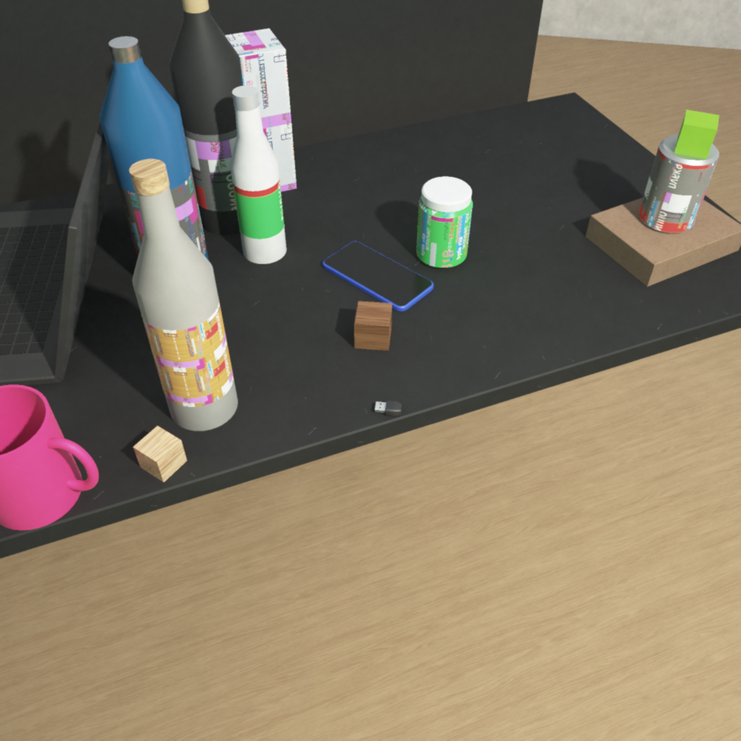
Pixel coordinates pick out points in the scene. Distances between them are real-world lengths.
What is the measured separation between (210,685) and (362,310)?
951 mm

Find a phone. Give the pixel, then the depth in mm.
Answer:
(378, 276), 1000 mm

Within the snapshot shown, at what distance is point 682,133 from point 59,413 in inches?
32.00

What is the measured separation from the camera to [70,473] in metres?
0.743

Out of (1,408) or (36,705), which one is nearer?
(1,408)

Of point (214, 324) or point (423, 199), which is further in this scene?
point (423, 199)

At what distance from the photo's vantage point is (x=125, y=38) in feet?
2.612

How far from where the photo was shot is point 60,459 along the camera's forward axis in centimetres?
72.0

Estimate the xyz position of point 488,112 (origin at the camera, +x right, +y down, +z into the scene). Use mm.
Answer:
(209, -456, 1333)

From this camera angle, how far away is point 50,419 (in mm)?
697

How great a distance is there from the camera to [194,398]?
0.788 meters

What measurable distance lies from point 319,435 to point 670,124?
109.02 inches

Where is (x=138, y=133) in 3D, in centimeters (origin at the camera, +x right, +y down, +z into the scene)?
(-25.2, -25.7, 81.8)

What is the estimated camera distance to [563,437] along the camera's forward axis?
1.916 metres

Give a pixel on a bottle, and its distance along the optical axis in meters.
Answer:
(207, 112), 0.944 meters

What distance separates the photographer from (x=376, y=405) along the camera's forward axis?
0.841m

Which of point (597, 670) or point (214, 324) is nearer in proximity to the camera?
point (214, 324)

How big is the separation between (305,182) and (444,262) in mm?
298

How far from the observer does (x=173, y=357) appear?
2.444 ft
